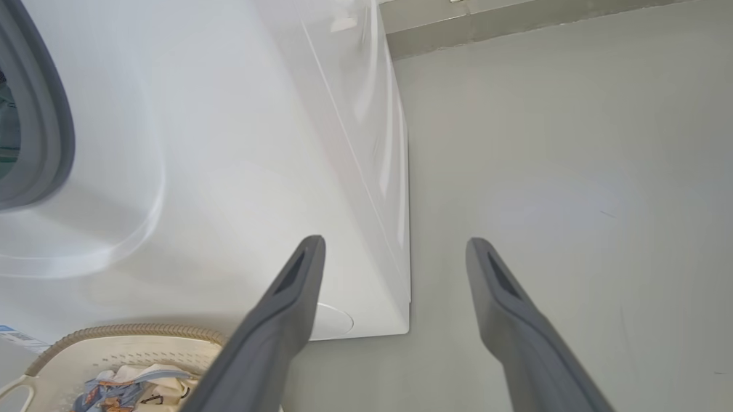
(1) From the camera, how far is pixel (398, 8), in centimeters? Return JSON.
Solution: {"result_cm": 85.3}
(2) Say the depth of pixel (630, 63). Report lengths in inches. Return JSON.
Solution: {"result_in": 23.4}
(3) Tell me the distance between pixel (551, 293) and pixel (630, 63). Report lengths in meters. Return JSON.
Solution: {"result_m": 0.495}
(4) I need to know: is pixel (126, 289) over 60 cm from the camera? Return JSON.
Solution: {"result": false}
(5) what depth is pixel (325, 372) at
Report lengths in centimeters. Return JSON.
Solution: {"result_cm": 41.2}
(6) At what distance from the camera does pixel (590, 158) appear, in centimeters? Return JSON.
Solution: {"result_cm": 49.0}
